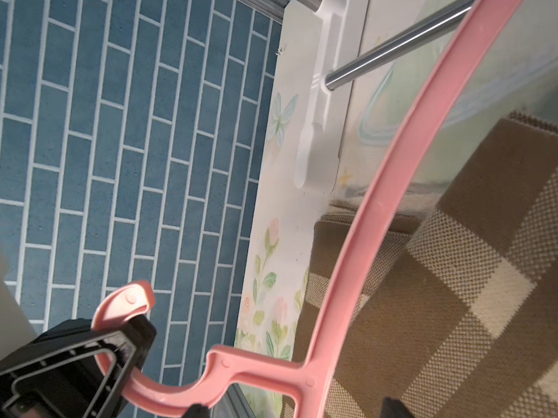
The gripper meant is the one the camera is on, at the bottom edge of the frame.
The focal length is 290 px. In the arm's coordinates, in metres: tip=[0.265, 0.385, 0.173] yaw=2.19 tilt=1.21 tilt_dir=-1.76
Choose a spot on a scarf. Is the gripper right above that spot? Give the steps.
Scarf: pixel (540, 293)
Where the gripper would land: (488, 388)
Offset right in the picture: about 0.030 m
Offset up in the picture: about 0.042 m
Picture right, in the arm's axes = (cos(yaw), sin(yaw)) = (cos(2.19), sin(2.19)) = (-0.580, 0.814)
Picture up, in the arm's axes = (-sin(yaw), cos(yaw)) = (-0.814, -0.580)
Move = offset right * picture right + offset up * picture up = 0.030 * (-0.580, 0.814) + 0.042 * (-0.814, -0.580) = (-0.052, 0.000) m
New position = tip + move = (0.265, 0.385) + (-0.052, 0.000) = (0.213, 0.385) m
Distance to move = sqrt((-0.052)^2 + 0.000^2) = 0.052 m
Lined up (within 0.02 m)? 0.052 >= 0.02, so no
